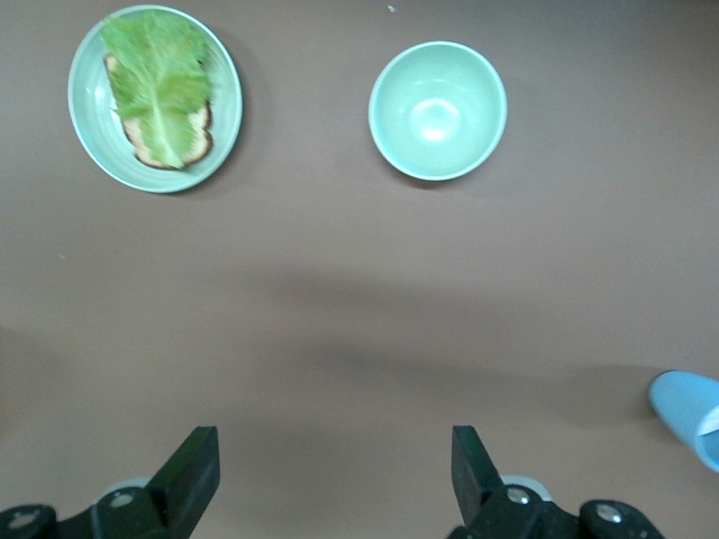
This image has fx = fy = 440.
The actual distance between the surface at (509, 368) and the surface at (221, 72) is close to 47.8 cm.
The estimated depth of the surface at (410, 363) from the camera is 52.8 cm.
The distance from the camera to the surface at (123, 58) is 46.4 cm.
